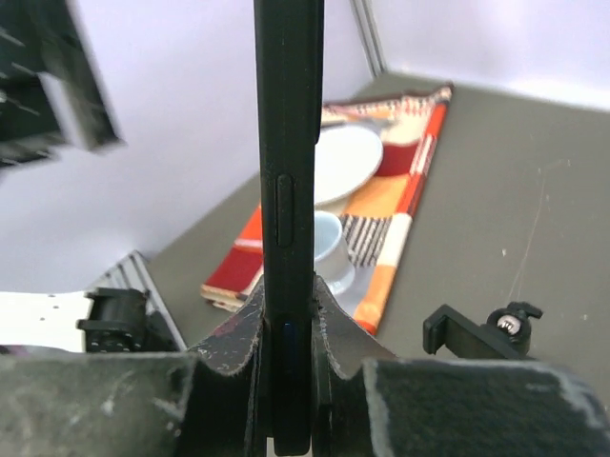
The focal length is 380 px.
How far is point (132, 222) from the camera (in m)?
0.776
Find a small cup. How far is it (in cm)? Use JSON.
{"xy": [324, 238], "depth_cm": 52.0}
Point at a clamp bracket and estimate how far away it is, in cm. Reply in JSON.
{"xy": [482, 327], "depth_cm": 24.6}
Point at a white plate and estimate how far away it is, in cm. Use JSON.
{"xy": [343, 163], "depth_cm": 69.3}
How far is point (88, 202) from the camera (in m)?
0.709
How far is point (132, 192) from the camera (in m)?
0.749
